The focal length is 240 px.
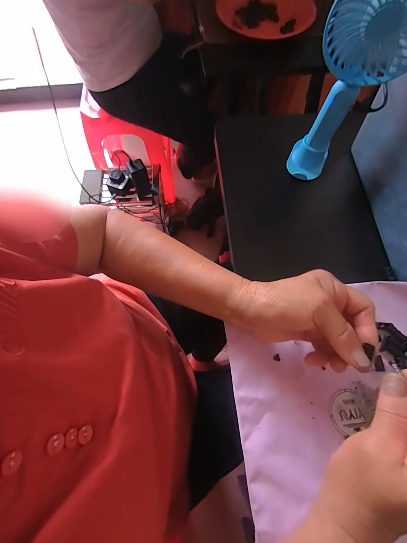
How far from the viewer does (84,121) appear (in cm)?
84.2

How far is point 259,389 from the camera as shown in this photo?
0.917ft

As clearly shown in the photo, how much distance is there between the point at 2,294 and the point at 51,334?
0.139 ft

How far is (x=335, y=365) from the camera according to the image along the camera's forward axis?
0.24 metres

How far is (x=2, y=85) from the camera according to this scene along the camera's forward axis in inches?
54.17

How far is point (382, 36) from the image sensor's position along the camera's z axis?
265 mm

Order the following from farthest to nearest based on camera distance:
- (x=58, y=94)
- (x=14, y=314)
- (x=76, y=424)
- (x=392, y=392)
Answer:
(x=58, y=94) → (x=392, y=392) → (x=76, y=424) → (x=14, y=314)

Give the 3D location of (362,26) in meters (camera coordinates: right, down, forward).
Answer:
(0.156, -0.243, 0.255)

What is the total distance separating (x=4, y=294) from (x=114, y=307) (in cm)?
10.8

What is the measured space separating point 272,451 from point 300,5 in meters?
0.80

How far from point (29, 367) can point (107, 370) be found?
0.06 m

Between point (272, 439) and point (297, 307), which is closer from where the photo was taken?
point (297, 307)

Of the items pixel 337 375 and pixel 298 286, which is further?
pixel 337 375

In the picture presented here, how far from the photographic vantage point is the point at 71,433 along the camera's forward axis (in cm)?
17.4

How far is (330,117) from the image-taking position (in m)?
0.33

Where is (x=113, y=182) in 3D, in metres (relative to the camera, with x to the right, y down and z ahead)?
(-0.328, -0.317, 0.852)

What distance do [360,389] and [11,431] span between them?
0.33 metres

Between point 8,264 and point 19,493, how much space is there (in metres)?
0.14

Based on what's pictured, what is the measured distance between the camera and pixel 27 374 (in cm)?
15.0

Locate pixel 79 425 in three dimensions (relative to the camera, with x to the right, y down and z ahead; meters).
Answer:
(-0.096, 0.117, 0.179)

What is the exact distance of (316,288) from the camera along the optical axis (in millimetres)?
234

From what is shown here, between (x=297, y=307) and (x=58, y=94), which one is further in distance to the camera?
(x=58, y=94)

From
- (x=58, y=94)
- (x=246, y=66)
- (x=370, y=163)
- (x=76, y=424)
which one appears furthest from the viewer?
(x=58, y=94)
